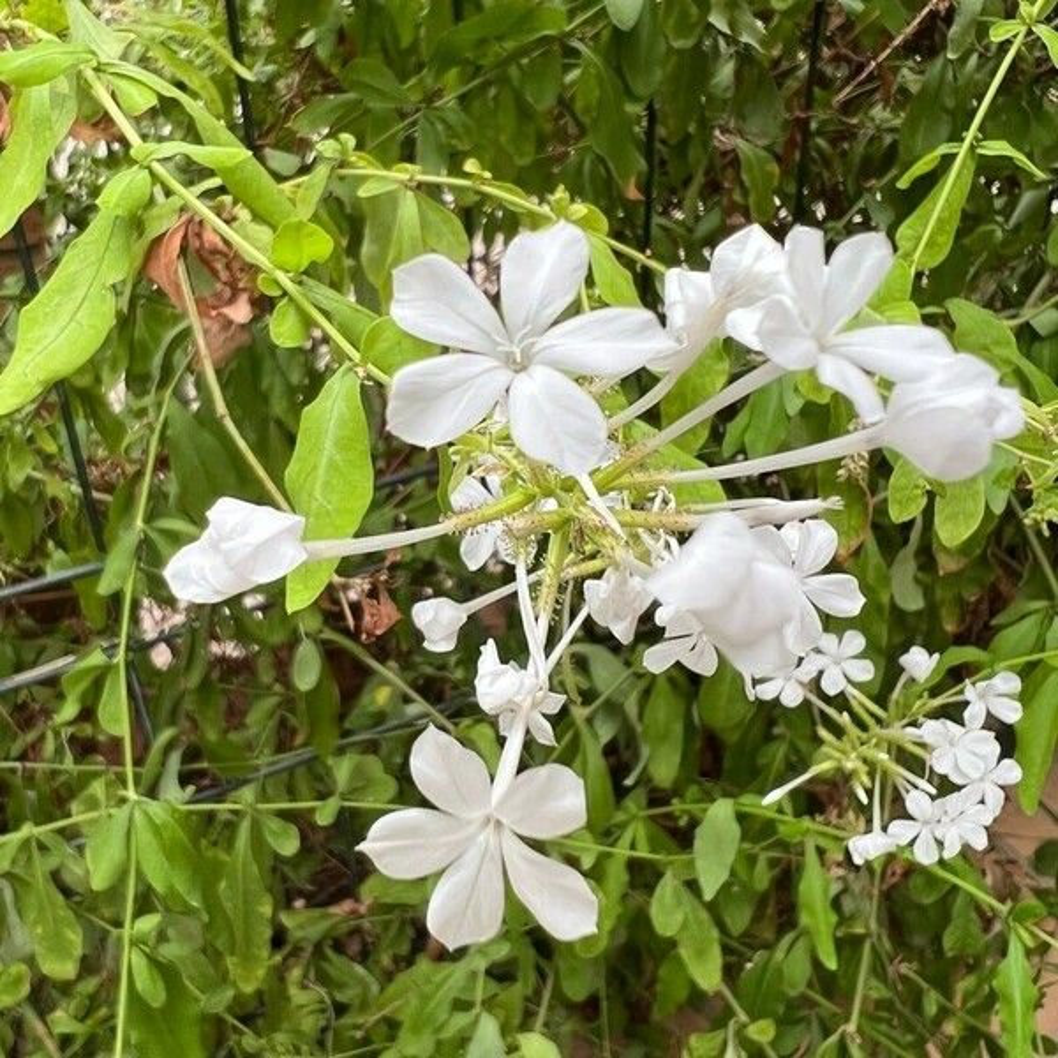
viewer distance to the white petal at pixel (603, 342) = 175mm
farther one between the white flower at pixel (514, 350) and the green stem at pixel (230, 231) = The green stem
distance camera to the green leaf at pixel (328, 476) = 210mm
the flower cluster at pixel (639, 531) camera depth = 194mm
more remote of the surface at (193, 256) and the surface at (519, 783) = The surface at (193, 256)
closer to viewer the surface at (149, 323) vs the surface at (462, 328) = The surface at (462, 328)
